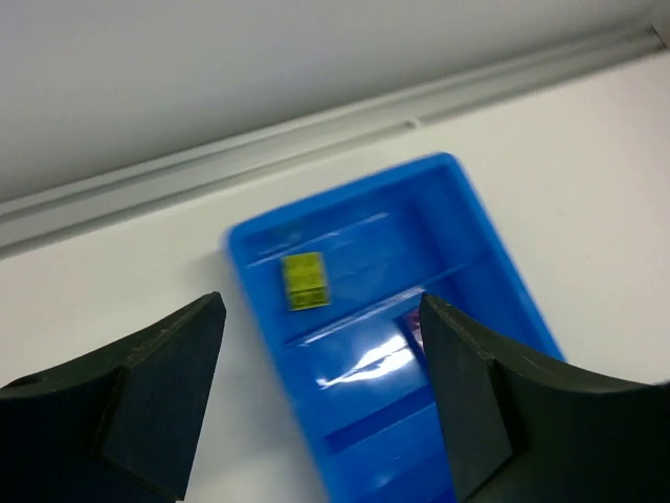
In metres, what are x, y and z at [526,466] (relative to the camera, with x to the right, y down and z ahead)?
(0.032, 0.036, 0.069)

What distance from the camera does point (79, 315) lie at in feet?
1.096

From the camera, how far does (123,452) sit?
0.265 ft

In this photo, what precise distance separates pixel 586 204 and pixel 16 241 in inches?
22.00

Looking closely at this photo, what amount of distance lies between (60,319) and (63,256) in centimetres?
5.3

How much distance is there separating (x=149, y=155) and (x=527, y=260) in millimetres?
393

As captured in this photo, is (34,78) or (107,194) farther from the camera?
(107,194)

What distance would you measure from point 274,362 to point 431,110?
13.02 inches

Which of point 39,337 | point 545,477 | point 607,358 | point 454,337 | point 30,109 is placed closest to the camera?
point 545,477

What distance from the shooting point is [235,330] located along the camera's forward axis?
1.153 ft

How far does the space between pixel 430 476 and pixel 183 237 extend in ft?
0.971

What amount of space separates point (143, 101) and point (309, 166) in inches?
6.09

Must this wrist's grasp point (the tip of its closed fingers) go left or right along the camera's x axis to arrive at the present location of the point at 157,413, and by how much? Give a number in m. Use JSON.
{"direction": "left", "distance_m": 0.036}

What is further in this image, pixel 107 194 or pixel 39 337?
pixel 107 194

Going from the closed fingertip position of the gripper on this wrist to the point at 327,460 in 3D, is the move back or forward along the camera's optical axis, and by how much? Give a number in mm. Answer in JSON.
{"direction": "forward", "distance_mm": 109}

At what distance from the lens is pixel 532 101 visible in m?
0.478

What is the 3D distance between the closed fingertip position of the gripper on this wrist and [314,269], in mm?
204

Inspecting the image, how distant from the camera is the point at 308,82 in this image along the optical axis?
40.7 centimetres

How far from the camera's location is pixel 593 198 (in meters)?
0.454

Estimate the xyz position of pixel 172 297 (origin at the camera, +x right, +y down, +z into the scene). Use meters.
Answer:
(-0.143, 0.039, 0.351)

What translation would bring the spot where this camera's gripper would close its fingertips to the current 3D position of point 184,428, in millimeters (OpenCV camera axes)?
(-36, 30, -37)

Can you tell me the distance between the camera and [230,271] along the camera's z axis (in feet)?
1.195

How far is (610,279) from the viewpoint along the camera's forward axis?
0.428 m

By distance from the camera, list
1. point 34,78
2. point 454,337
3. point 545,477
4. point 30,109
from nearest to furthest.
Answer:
1. point 545,477
2. point 454,337
3. point 34,78
4. point 30,109

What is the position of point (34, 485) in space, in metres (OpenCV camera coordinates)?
(-0.046, 0.035, 0.061)

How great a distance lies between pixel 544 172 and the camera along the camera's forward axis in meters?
0.452

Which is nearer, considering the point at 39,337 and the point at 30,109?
the point at 30,109
